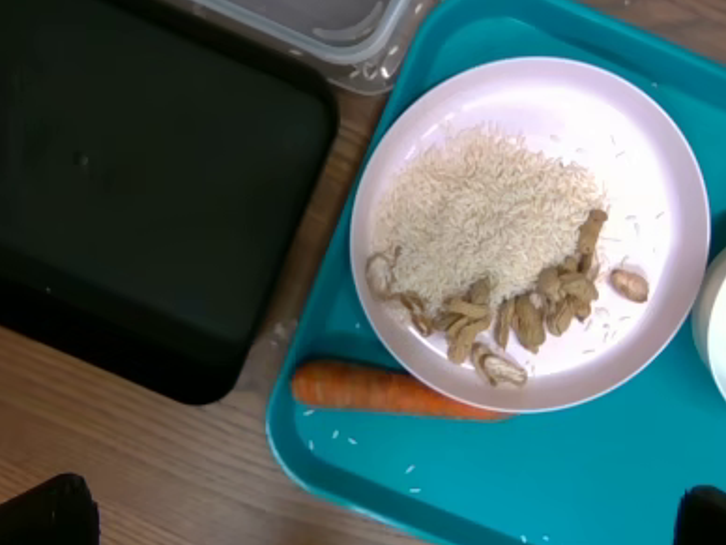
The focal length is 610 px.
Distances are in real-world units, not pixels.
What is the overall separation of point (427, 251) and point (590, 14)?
0.144 m

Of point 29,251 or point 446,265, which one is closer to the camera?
point 446,265

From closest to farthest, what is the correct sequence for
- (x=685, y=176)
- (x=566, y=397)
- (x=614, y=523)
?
(x=685, y=176)
(x=566, y=397)
(x=614, y=523)

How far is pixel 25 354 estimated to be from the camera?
0.373 m

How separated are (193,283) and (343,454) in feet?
0.441

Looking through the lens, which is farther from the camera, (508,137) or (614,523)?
(614,523)

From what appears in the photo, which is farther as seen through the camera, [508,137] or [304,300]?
[304,300]

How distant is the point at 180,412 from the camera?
0.371 meters

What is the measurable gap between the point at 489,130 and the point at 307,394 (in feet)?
0.572

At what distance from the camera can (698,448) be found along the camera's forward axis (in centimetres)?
34.6

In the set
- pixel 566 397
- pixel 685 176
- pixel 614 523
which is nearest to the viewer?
pixel 685 176

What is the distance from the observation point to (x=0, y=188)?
356mm

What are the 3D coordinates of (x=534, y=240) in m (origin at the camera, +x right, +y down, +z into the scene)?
(0.092, -0.017, 0.325)

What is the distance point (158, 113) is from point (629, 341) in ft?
0.949

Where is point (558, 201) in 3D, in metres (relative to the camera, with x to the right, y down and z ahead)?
(0.105, -0.038, 0.323)

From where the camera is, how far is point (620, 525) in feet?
1.175

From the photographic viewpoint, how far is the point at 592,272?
0.326 meters

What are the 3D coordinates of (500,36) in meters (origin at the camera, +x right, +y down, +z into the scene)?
(0.072, -0.123, 0.319)

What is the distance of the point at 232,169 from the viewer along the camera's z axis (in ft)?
1.125

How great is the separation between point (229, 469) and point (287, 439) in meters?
0.049

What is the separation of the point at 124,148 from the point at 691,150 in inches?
11.87

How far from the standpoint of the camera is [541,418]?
35.1 cm

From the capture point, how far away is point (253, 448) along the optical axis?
1.219 feet
